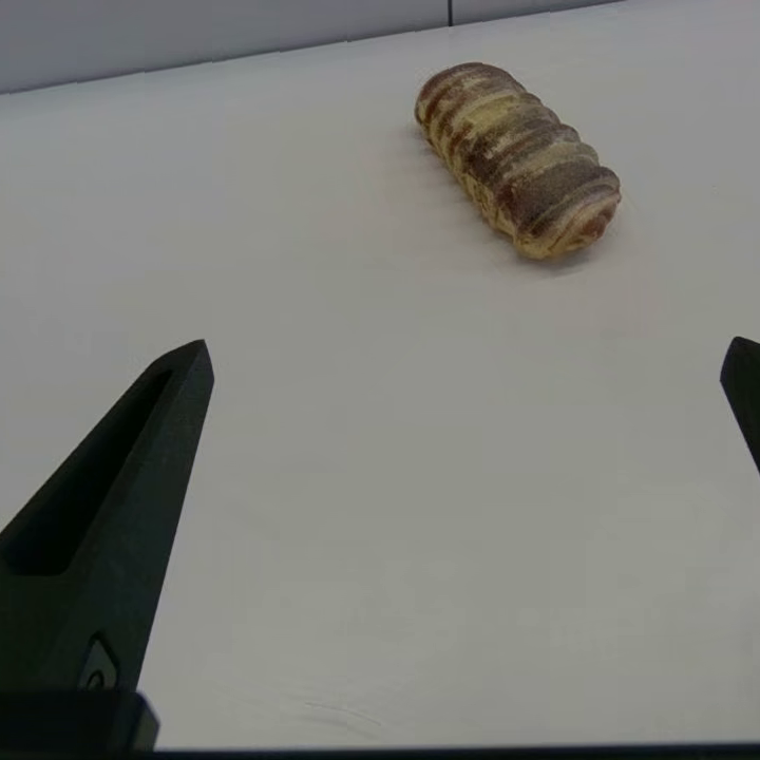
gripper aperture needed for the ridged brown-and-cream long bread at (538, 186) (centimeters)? About 6.3 cm
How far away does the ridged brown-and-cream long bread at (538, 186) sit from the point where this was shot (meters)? About 0.358 m
